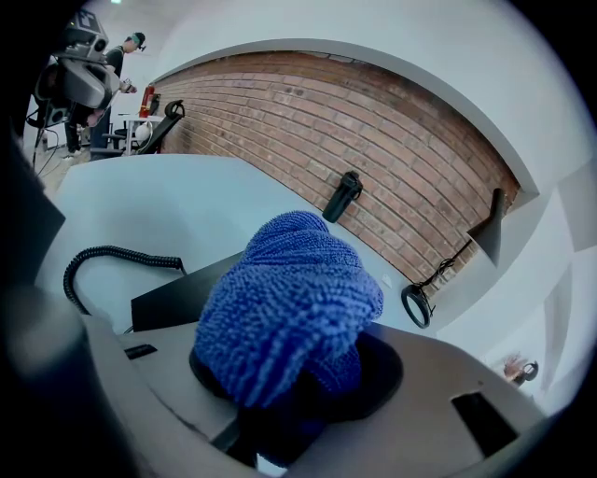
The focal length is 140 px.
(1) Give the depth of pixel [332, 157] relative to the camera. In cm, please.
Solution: 53.6cm from the camera.
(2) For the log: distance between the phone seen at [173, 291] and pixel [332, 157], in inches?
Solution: approx 25.2in
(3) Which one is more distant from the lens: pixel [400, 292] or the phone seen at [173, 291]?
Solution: Pixel [400, 292].
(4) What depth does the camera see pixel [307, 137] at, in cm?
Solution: It's about 55.0cm away.
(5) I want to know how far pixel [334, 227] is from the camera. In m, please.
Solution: I'd estimate 0.555m.
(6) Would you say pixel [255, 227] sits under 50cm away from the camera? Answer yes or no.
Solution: Yes.
